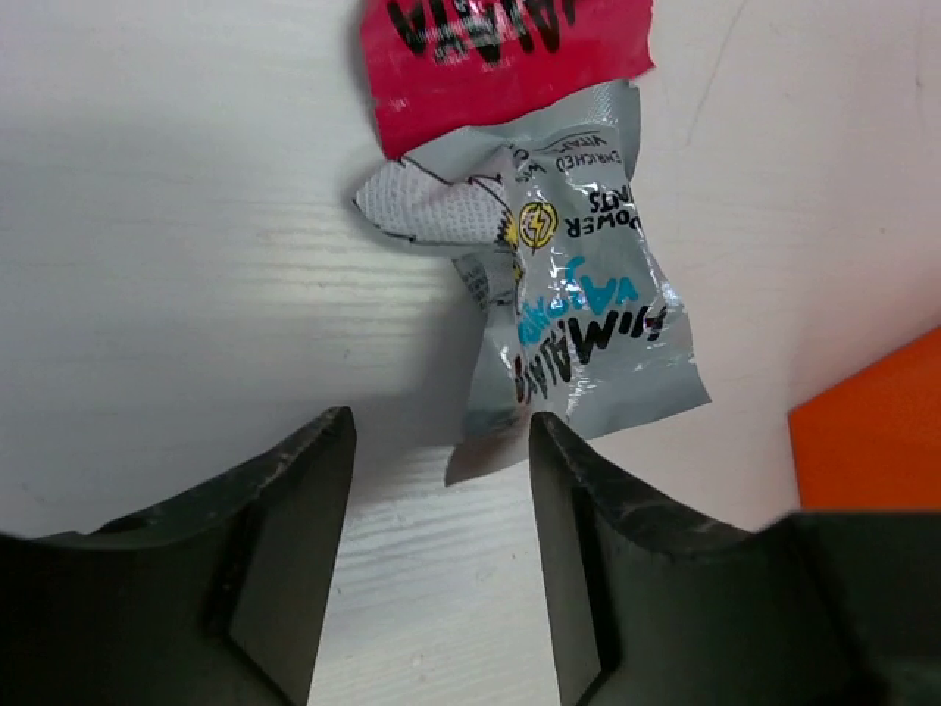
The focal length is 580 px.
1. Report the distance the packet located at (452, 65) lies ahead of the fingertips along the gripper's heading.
2.3 in
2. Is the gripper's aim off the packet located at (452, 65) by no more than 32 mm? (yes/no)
No
